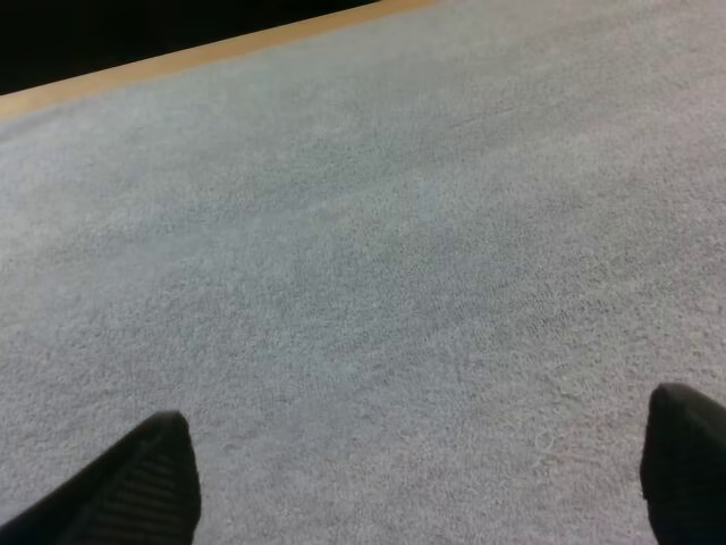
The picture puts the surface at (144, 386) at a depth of 0.400 m.
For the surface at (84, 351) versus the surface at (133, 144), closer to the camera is the surface at (84, 351).
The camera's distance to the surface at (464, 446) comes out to 0.347 m.
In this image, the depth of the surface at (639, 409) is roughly 0.350 m.
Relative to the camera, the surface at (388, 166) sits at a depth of 0.515 m.
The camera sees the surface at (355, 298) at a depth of 0.428 m.
